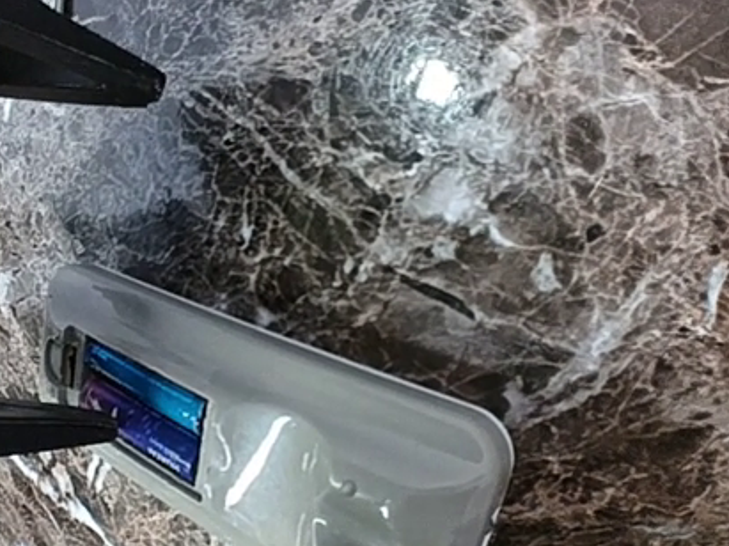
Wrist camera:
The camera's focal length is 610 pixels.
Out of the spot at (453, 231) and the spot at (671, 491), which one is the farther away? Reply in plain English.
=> The spot at (453, 231) is more distant.
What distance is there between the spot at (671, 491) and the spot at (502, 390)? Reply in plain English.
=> Straight line: 3.7 cm.
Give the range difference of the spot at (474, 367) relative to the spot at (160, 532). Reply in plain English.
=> -4.6 cm, approximately.
